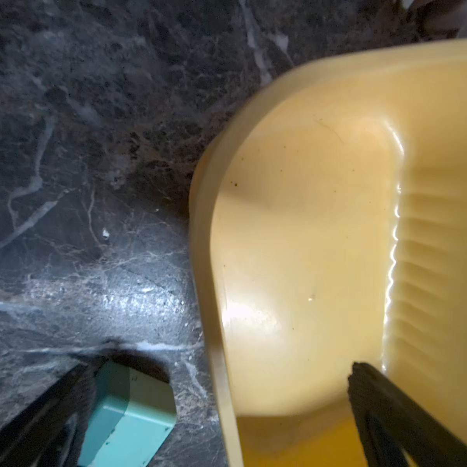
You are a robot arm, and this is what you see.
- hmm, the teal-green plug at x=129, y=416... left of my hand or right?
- left
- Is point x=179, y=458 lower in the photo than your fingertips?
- yes
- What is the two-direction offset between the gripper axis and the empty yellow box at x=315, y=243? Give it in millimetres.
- right by 61 mm; up by 5 mm
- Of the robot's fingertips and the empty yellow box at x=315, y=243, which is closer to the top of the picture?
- the empty yellow box at x=315, y=243
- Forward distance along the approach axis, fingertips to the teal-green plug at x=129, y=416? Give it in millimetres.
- 15 mm
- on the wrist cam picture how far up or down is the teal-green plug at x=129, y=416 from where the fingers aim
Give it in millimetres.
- down by 50 mm
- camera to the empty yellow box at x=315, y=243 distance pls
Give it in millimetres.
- 165 mm
